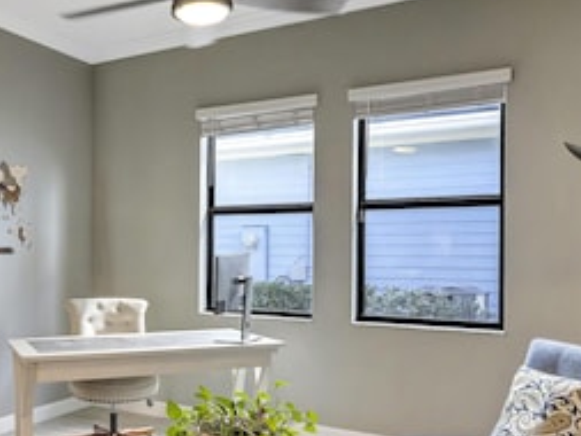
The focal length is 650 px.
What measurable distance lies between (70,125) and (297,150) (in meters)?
1.76

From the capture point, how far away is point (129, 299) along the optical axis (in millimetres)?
4381

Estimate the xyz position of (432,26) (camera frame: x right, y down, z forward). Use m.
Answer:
(0.77, -1.10, 4.11)

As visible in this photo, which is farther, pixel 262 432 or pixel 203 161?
pixel 203 161

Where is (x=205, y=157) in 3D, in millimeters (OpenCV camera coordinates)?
(-643, -432, 4698)

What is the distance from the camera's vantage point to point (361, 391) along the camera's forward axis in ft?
13.4

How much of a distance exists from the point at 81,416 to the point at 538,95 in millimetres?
3567

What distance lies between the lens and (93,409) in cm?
470

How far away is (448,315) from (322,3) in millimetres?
2041

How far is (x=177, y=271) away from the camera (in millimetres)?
4678

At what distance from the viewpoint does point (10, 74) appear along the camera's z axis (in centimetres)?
424

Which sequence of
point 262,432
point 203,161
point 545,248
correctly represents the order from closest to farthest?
1. point 262,432
2. point 545,248
3. point 203,161

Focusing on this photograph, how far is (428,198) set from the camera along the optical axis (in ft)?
13.5

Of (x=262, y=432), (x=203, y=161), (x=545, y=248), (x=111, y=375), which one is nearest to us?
(x=262, y=432)

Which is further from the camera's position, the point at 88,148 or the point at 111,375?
the point at 88,148

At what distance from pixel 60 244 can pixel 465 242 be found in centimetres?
279

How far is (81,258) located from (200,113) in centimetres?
147

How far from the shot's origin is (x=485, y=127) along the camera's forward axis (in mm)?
4061

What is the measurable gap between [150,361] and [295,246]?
5.00ft

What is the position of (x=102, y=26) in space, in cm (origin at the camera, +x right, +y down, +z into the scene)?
(-134, -134, 448)

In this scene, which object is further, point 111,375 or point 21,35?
point 21,35

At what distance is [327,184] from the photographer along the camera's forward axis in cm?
428

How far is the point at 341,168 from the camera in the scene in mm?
4252
